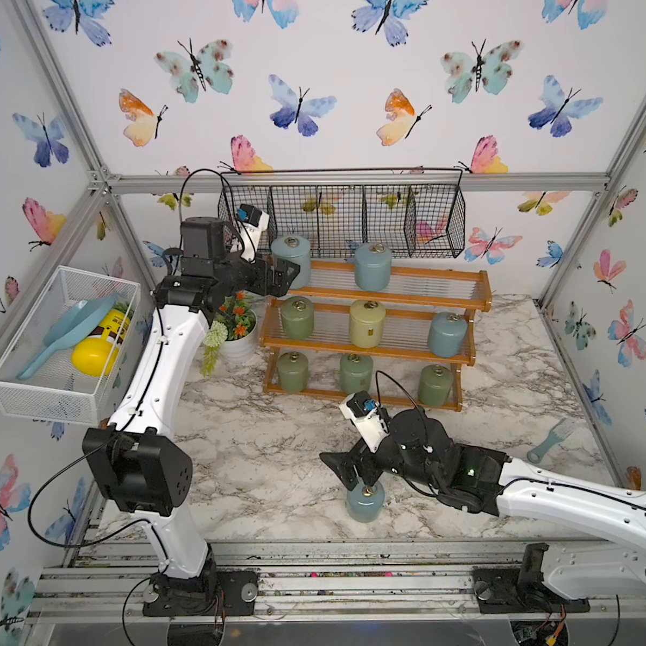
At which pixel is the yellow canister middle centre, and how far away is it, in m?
(366, 316), 0.881 m
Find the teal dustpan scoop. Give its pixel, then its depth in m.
(76, 324), 0.686 m
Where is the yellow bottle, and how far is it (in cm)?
(96, 355), 70.9 cm
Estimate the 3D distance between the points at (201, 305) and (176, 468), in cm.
21.5
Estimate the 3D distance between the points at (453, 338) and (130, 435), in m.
0.649
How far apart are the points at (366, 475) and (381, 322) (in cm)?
35.5
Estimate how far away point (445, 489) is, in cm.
55.4
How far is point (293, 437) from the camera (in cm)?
95.7
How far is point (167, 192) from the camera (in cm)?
99.3
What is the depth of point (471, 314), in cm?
93.9
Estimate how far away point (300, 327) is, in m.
0.919
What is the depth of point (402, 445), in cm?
54.8
